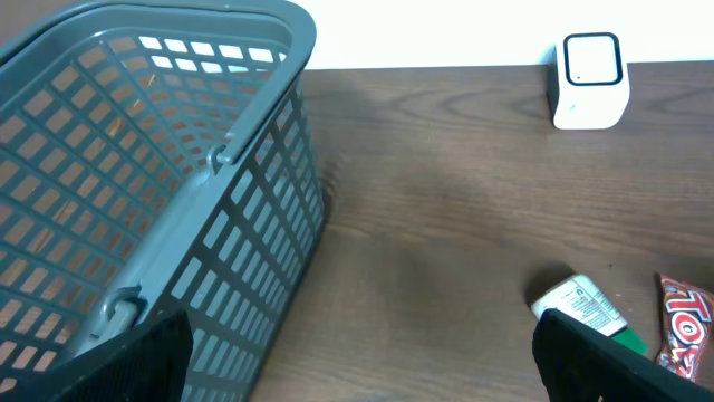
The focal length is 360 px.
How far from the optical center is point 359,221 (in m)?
0.50

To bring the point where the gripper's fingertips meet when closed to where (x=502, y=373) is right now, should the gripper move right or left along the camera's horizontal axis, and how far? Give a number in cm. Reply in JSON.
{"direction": "right", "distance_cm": 15.1}

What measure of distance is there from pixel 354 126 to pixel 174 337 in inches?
21.00

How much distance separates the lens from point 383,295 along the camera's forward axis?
1.451 feet

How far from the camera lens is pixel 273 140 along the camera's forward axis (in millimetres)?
283

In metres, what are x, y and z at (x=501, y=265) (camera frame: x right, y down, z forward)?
(0.172, 0.078, 0.440)

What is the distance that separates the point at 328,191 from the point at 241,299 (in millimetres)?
256

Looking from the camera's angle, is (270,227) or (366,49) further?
(366,49)

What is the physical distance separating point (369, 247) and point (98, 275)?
339mm

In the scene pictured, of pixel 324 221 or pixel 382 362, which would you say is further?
pixel 324 221

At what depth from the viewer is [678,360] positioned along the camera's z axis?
35.5cm

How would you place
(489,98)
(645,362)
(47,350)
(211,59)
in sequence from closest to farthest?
(645,362)
(211,59)
(47,350)
(489,98)

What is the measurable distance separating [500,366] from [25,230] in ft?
1.65

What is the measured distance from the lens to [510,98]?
0.58 m

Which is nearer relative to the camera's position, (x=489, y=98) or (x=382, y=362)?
(x=382, y=362)

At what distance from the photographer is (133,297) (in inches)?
7.35

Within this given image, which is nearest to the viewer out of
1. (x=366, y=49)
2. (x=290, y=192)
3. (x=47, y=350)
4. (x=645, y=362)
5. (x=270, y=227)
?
(x=645, y=362)

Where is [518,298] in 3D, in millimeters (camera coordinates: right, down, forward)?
(183, 112, 417)

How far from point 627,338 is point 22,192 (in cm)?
59.2

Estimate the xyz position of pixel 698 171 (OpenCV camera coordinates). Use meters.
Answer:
(0.442, -0.039, 0.468)

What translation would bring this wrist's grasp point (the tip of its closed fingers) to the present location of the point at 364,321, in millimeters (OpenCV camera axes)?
(6, 108, 333)

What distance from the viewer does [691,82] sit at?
54.7 centimetres

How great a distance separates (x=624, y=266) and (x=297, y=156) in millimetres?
393

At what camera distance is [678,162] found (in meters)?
0.48

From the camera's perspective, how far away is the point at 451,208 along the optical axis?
0.49m

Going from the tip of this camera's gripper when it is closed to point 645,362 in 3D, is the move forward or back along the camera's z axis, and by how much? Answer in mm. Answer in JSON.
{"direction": "back", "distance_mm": 28}

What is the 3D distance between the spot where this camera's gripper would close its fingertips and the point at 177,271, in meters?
0.14
